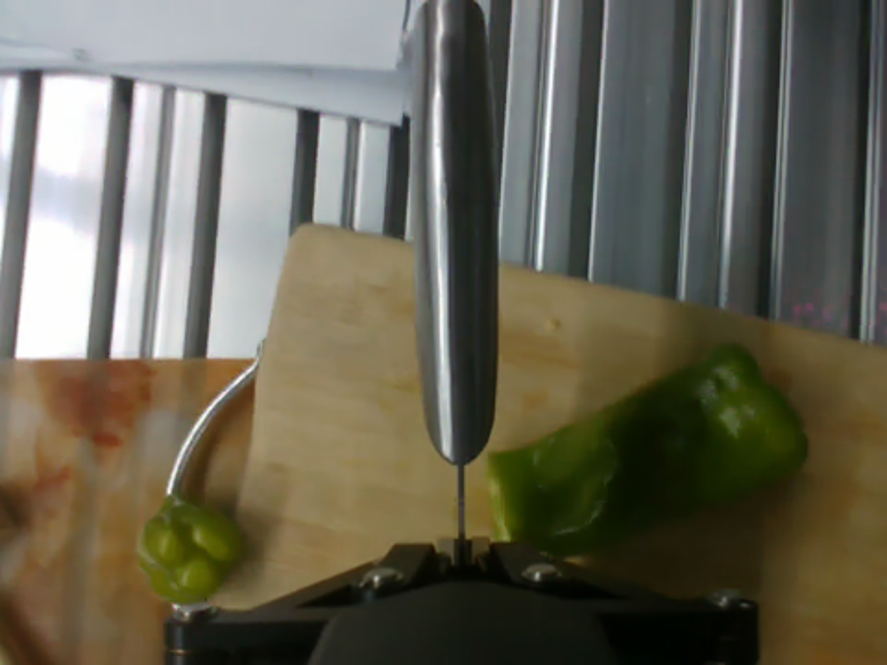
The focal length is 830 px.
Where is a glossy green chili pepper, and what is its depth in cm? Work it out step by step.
Pixel: (701, 436)
Endpoints: (498, 530), (782, 397)
Apparent size = sqrt((782 - 498)^2 + (530 - 397)^2) = 314 px
Physical size ≈ 11.1 cm
Depth = focal length * physical size / apparent size = 830 * 11.1 / 314 = 29.3 cm
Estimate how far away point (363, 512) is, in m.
0.329
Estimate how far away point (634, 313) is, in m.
0.333
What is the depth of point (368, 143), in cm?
35.5
